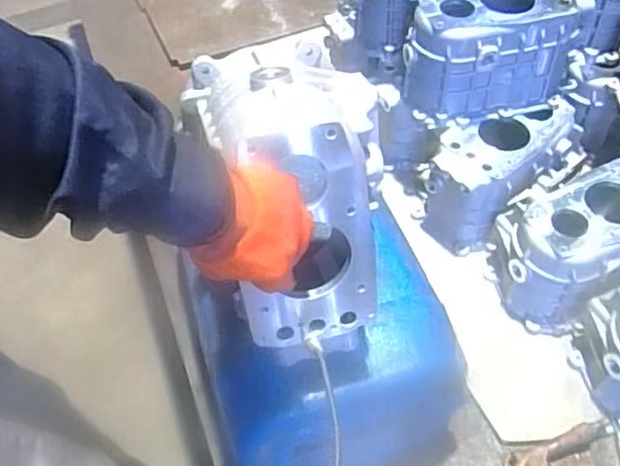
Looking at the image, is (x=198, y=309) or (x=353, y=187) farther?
(x=198, y=309)

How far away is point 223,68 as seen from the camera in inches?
23.34

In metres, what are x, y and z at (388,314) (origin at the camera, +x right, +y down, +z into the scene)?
(0.088, 0.092, 0.704)

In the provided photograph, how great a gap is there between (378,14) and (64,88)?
79.5 centimetres

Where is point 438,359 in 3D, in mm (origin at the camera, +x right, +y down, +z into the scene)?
(140, 138, 685)

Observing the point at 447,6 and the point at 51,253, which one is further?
the point at 51,253

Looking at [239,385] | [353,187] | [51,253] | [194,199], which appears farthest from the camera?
[51,253]

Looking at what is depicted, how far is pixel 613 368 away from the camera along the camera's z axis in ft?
2.62

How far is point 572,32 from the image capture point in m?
0.90

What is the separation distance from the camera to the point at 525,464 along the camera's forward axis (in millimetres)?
804

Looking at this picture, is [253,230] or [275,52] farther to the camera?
[275,52]

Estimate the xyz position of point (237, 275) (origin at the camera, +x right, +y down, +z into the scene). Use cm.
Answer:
(-5.6, 3.3, 48.5)

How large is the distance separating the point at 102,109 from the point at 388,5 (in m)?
0.76

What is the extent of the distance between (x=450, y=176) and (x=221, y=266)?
1.792 ft

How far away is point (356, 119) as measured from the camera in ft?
1.69

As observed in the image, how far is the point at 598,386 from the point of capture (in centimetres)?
86.5

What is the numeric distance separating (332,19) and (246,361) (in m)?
0.74

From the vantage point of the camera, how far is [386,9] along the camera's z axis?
101.7 cm

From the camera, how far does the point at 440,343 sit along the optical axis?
0.70 metres

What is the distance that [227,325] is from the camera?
0.71 m

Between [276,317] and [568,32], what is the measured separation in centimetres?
62.8

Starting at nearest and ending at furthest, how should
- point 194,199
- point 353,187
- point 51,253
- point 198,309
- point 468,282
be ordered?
point 194,199, point 353,187, point 198,309, point 468,282, point 51,253

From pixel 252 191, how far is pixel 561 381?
2.063 ft
